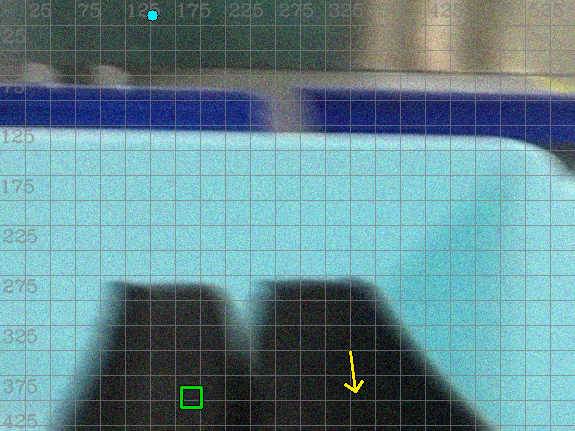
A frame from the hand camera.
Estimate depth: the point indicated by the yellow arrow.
93 mm from the camera.
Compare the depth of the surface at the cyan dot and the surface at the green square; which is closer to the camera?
The surface at the green square is closer.
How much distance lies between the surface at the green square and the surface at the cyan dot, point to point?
It's about 464 mm.
